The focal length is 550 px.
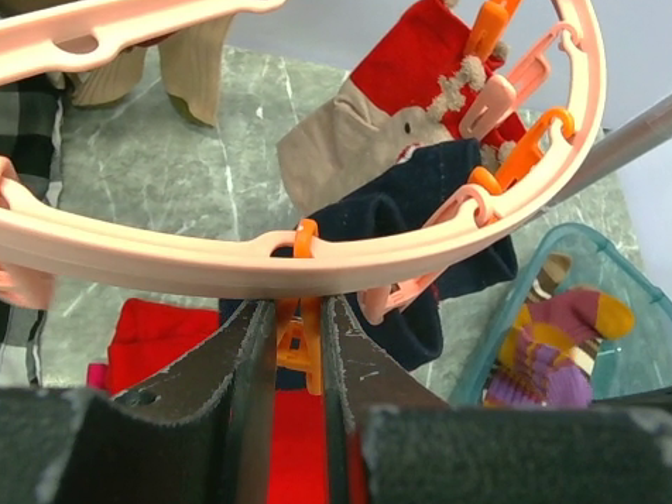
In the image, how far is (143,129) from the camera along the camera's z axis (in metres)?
0.58

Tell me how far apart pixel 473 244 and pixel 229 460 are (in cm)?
10.0

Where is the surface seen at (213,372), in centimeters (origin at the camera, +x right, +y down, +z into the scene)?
(-1.9, 1.9, 8.8)

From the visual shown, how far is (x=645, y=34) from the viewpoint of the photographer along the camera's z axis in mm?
716

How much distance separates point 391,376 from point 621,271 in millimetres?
724

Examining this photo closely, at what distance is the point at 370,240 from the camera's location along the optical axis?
0.451 ft

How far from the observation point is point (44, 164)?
508 millimetres

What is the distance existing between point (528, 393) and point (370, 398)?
24.35 inches

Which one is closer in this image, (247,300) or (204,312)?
(247,300)

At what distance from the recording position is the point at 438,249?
5.66 inches

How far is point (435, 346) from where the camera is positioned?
0.22 m

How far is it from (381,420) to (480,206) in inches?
5.15

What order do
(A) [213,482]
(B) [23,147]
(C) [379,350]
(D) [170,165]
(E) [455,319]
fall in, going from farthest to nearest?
(E) [455,319], (D) [170,165], (B) [23,147], (C) [379,350], (A) [213,482]

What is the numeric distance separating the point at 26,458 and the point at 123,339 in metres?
0.47

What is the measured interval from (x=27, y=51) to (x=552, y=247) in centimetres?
64.9

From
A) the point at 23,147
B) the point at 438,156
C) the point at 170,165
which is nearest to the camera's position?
the point at 438,156

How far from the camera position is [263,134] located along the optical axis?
639 millimetres

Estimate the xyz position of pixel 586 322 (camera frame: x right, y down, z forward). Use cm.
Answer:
(32.3, 9.1, 71.8)

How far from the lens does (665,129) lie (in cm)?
32.5

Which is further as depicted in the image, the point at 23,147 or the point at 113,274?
the point at 23,147

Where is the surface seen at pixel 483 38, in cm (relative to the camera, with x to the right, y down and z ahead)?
(7.5, -10.8, 27.7)

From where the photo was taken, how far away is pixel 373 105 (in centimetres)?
31.3

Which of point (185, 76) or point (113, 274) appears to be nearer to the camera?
point (113, 274)
